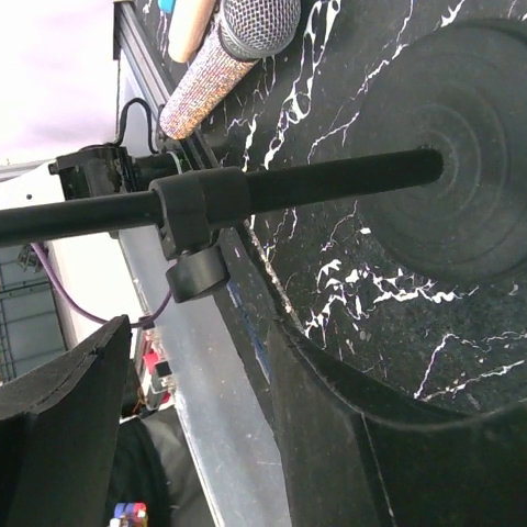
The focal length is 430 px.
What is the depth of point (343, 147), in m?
0.271
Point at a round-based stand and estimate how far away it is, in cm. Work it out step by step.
Location: (467, 93)
Opposite edges: (451, 25), (451, 282)
Size in pixels = 282 − 25 = 257 px
Physical size ≈ 11.8 cm
Distance = focal length × physical size ÷ size in pixels = 430 × 11.8 ÷ 257 = 19.7 cm
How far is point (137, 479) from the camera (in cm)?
106.3
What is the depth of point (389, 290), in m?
0.260
